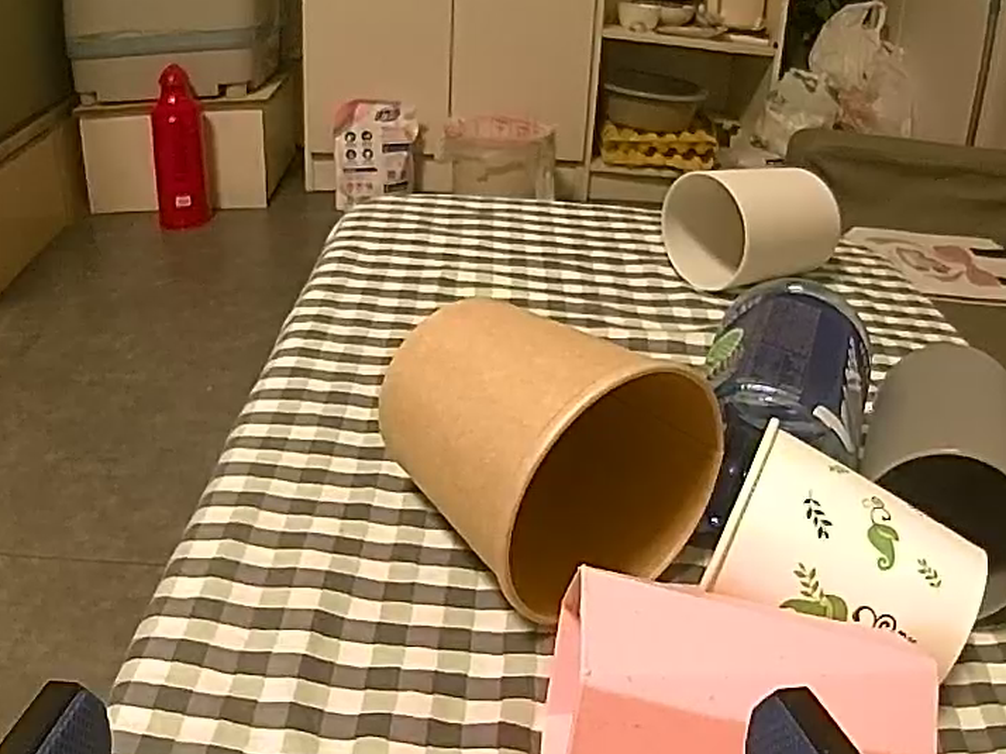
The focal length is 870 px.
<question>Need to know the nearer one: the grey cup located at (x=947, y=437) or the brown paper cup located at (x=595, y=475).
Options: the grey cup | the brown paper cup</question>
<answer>the grey cup</answer>
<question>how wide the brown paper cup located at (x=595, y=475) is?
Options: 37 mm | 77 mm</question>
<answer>77 mm</answer>
